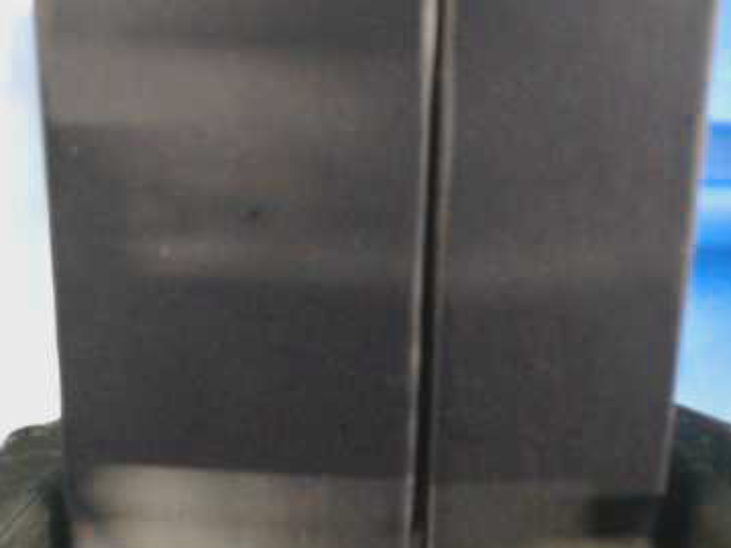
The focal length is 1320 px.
Estimate how far from the lens the point at (467, 206) is. A rough figure will do.
Answer: I'd estimate 106 millimeters.
Give me the range from the camera to the box at (377, 322). A rough figure will do.
Answer: Maybe 108 millimeters.
Find the depth of the point at (290, 337). A rough figure will do.
Answer: That's 109 millimeters.
How far back from the lens is the point at (383, 241)? A rough figure will do.
Answer: About 106 millimeters from the camera.
